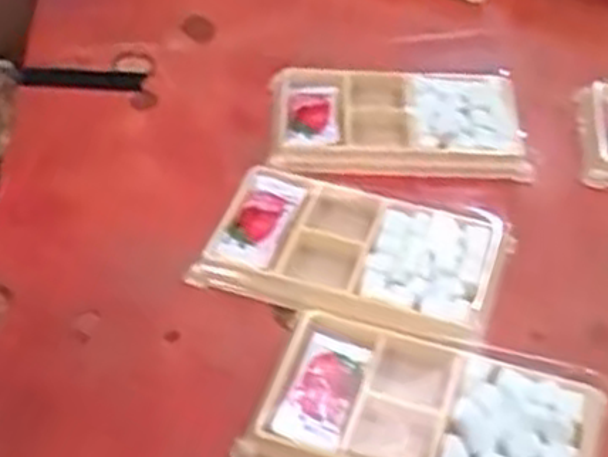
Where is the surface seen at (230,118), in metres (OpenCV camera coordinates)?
(-0.039, -0.059, 0.529)

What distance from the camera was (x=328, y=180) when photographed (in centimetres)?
49.0

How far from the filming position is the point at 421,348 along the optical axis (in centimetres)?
41.2

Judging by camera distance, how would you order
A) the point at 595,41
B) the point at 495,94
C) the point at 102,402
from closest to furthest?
the point at 102,402, the point at 495,94, the point at 595,41

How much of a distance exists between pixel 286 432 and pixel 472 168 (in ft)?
0.637

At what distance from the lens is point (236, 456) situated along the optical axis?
381mm

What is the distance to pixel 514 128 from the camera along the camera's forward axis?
0.515 meters

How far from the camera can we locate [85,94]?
0.546 metres

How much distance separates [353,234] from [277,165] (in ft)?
0.203

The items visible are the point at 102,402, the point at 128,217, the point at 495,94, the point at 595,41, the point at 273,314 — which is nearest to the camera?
the point at 102,402

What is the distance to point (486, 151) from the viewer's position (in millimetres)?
508

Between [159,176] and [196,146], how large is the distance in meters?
0.026

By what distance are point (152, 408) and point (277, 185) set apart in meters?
0.137

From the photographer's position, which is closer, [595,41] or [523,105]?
[523,105]

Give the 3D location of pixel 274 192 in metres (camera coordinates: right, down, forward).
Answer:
(-0.014, -0.018, 0.478)

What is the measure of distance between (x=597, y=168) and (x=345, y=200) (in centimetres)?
13.6

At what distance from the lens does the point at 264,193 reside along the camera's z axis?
47.5cm

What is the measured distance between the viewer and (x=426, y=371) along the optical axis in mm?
404

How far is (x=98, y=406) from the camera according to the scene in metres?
0.390

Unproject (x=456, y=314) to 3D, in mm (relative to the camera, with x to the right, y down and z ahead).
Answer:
(67, 38, 423)

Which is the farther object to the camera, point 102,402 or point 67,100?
point 67,100

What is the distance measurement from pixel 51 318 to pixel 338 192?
0.149 metres

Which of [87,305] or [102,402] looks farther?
[87,305]
